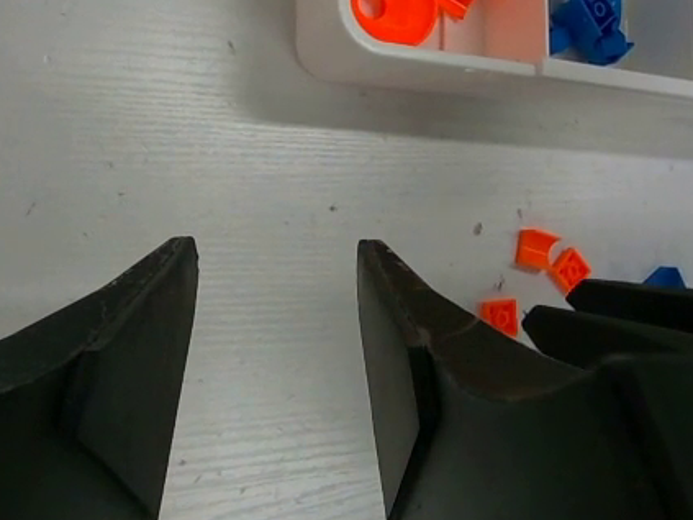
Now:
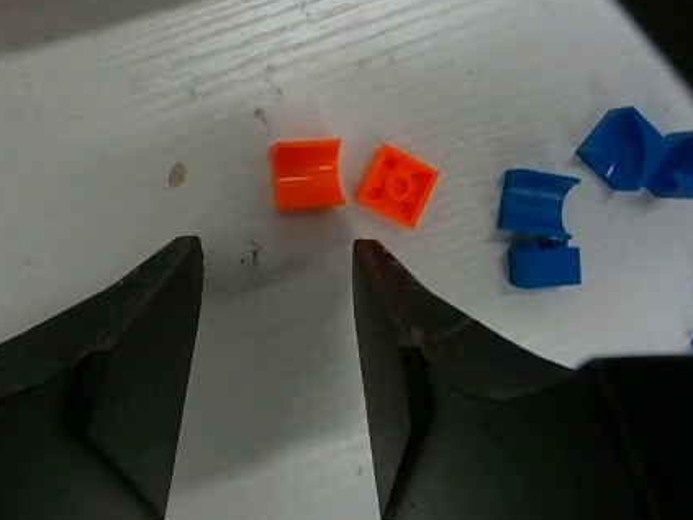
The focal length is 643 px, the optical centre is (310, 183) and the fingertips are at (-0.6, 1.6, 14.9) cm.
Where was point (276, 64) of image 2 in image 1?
[531, 189]
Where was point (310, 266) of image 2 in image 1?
[525, 298]
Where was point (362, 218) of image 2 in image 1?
[550, 282]
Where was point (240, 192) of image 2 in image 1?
[501, 248]
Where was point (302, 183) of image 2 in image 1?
[532, 253]
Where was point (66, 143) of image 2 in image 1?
[434, 193]
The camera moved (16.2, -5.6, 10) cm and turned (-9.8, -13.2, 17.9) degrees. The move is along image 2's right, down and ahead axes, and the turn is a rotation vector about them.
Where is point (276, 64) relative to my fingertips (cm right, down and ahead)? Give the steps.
Match in image 1: (531, 189)
Lens distortion: small
Without the rotation = (531, 189) rotated by (9.8, 13.2, -17.9) degrees = (691, -30)
Parallax in x = 691 - 276 = 415 px
Pixels from centre = 691 - 310 = 381 px
Depth = (focal length × move right - pixels from centre × move ahead) / parallax = (643 × 16.2 - 381 × 10) / 415 = (10416.6 - 3810) / 415 = 6606.6 / 415 = 15.9 cm
Right of the camera = (x - centre x) × depth / focal length = (276 - 310) × 15.9 / 643 = -0.8 cm
Down from the camera = (y - centre y) × depth / focal length = (64 - 183) × 15.9 / 643 = -2.9 cm
Offset = (right, down, depth) - fingertips = (-0.8, -2.9, 15.9) - (-0.6, 1.6, 14.9) = (-0.2, -4.5, 1.0) cm
Between the fingers? no
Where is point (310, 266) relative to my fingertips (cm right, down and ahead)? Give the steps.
Match in image 1: (525, 298)
Lens distortion: small
Without the rotation = (525, 298) rotated by (9.8, 13.2, -17.9) degrees = (714, 91)
Parallax in x = 714 - 310 = 404 px
Pixels from centre = 714 - 310 = 404 px
Depth = (focal length × move right - pixels from centre × move ahead) / parallax = (643 × 16.2 - 404 × 10) / 404 = (10416.6 - 4040) / 404 = 6376.6 / 404 = 15.8 cm
Right of the camera = (x - centre x) × depth / focal length = (310 - 310) × 15.8 / 643 = 0.0 cm
Down from the camera = (y - centre y) × depth / focal length = (266 - 183) × 15.8 / 643 = 2.0 cm
Offset = (right, down, depth) - fingertips = (0.0, 2.0, 15.8) - (-0.6, 1.6, 14.9) = (0.6, 0.4, 0.9) cm
Between the fingers? yes
